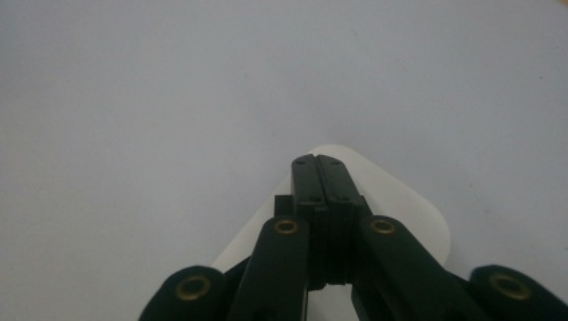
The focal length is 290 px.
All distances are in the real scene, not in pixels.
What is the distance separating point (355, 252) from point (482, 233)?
0.11m

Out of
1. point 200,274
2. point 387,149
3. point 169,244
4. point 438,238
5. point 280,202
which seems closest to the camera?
point 200,274

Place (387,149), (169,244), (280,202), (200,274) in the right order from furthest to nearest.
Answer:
(387,149) > (169,244) > (280,202) > (200,274)

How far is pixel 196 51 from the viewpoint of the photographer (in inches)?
7.38

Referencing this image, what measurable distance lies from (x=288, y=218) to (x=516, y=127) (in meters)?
0.17

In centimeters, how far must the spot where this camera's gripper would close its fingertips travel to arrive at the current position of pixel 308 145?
5.2

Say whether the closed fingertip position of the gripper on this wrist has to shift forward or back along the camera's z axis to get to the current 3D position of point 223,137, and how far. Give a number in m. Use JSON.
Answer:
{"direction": "forward", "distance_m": 0.050}

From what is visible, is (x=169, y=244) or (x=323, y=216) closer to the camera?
(x=323, y=216)

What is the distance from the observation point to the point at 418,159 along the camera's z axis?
6.27 inches

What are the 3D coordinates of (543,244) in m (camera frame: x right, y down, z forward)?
(0.128, 0.041, 0.142)

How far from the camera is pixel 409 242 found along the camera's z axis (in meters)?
0.06

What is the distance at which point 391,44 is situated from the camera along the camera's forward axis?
192 millimetres

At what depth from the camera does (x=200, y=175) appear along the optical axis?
15.3 cm

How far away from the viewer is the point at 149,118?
0.17 m

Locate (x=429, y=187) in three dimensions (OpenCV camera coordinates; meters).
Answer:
(0.077, 0.015, 0.153)

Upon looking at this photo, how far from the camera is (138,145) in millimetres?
160

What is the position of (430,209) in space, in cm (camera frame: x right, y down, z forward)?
(5.9, 2.0, 11.6)

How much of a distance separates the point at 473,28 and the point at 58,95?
272 mm

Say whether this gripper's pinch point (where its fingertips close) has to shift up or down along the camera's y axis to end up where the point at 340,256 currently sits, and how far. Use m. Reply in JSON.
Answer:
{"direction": "down", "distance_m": 0.019}

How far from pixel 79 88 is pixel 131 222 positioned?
0.09m

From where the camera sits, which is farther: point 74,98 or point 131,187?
point 74,98

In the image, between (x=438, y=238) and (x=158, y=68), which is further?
(x=158, y=68)

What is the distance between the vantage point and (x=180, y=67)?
0.18 meters

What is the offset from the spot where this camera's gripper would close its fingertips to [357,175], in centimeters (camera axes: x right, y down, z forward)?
(2.2, 0.0, 0.8)

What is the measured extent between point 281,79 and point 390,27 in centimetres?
8.7

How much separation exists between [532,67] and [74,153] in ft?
0.92

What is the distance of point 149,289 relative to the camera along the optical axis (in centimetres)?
13.1
